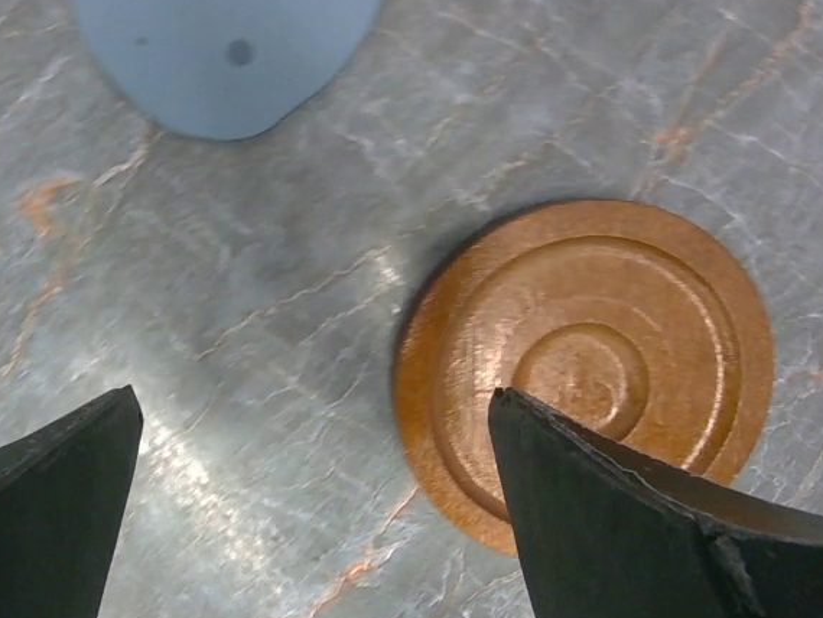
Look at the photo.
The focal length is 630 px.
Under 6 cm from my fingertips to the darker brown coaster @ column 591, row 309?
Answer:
No
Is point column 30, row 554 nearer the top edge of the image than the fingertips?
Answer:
No.
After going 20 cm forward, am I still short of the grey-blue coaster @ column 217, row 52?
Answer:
No
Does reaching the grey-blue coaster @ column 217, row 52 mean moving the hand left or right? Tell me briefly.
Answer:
My answer: left.
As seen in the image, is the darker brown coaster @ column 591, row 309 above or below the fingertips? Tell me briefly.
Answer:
In the image, the darker brown coaster @ column 591, row 309 is above the fingertips.
